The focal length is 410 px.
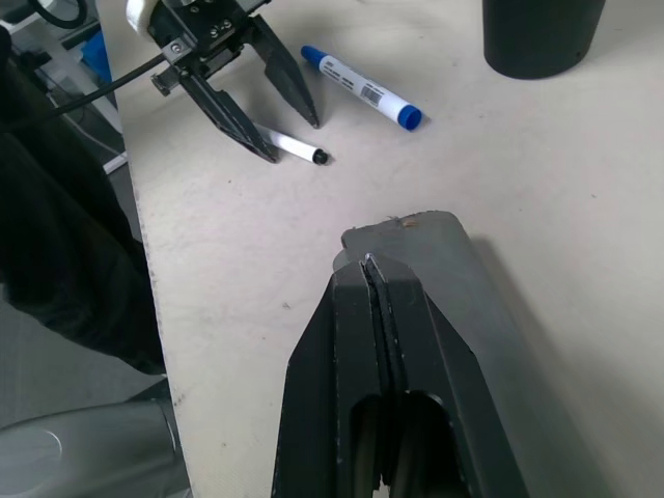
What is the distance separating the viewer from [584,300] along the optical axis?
6.49 inches

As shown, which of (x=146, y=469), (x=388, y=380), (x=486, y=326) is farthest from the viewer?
(x=146, y=469)

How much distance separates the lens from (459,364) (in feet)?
0.21

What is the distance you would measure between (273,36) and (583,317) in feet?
0.79

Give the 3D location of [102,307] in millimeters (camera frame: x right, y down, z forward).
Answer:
(-422, 108, 785)

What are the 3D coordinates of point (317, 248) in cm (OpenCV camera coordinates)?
(-0.4, -0.1, 22.3)

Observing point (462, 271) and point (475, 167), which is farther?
point (475, 167)

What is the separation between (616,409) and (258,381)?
0.14 metres

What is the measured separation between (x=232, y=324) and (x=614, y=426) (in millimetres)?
165

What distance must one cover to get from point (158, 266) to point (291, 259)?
0.09 meters

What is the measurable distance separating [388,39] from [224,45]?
119 mm

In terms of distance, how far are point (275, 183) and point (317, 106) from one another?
0.07 m

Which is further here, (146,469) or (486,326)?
(146,469)

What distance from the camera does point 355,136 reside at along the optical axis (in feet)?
0.85

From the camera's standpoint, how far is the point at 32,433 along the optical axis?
351mm

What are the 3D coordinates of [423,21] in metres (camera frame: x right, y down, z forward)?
(0.073, -0.169, 0.304)

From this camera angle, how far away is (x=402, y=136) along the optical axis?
0.25 meters

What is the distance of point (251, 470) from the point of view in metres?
0.17

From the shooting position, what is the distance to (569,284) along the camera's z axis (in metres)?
0.17

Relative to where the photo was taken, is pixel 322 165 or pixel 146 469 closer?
pixel 322 165

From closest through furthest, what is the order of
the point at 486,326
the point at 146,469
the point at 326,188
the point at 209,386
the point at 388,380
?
the point at 388,380, the point at 486,326, the point at 209,386, the point at 326,188, the point at 146,469

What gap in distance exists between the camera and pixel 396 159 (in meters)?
0.24

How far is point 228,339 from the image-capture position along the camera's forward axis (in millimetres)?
209
